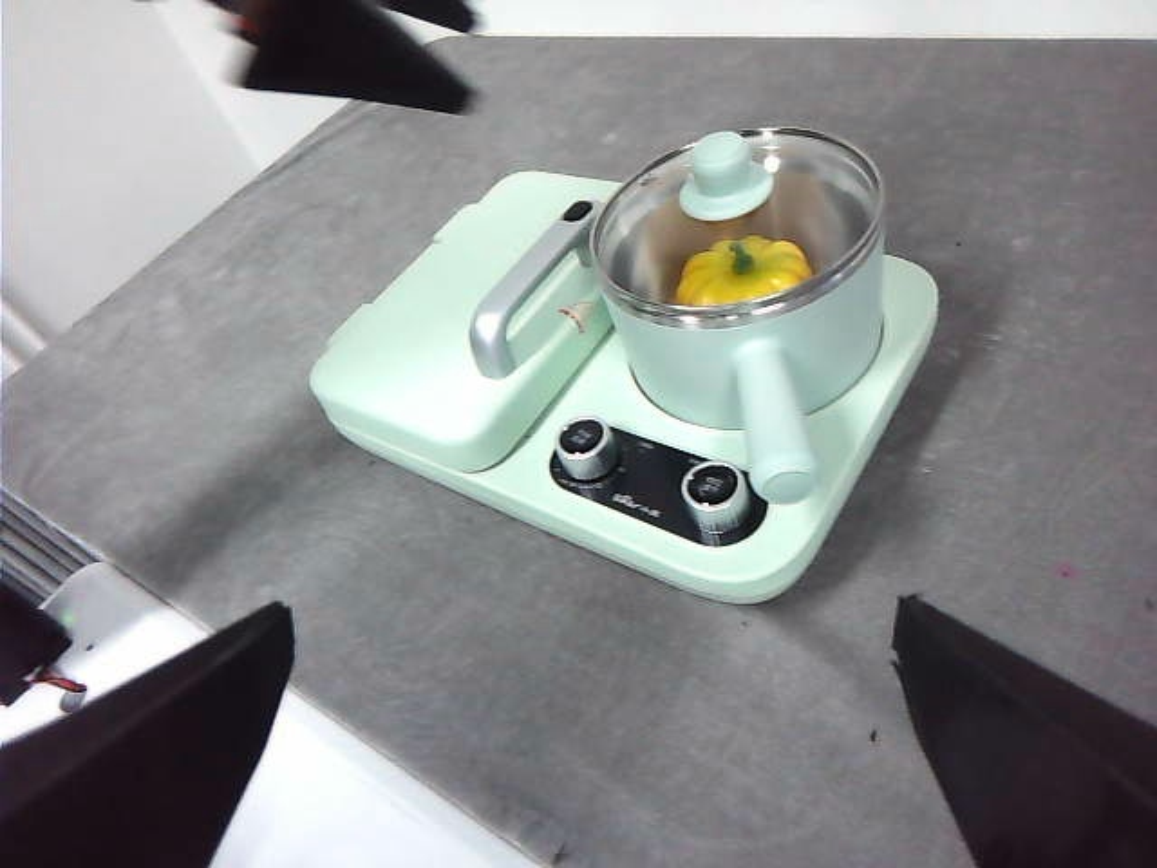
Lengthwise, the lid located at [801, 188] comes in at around 15.7 cm.
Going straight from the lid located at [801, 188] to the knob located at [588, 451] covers 19.4 cm.
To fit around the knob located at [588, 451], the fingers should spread 3.3 cm.
